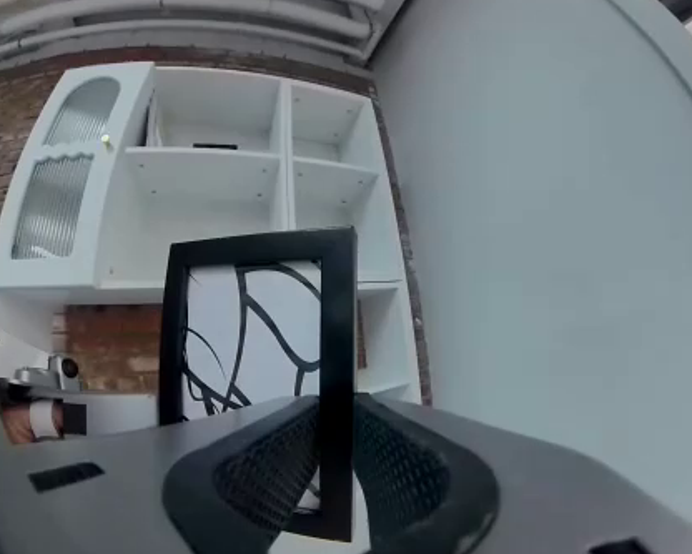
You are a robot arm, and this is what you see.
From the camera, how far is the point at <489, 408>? 74.1 centimeters
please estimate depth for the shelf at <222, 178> 63.2 centimeters
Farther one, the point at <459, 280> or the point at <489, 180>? The point at <459, 280>
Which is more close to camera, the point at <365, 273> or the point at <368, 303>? The point at <365, 273>
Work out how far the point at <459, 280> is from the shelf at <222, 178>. 85.2 centimeters
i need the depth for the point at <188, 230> 68.6 centimeters
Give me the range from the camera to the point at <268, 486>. 7.0 centimeters
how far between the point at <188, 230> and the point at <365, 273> 55.0 centimeters
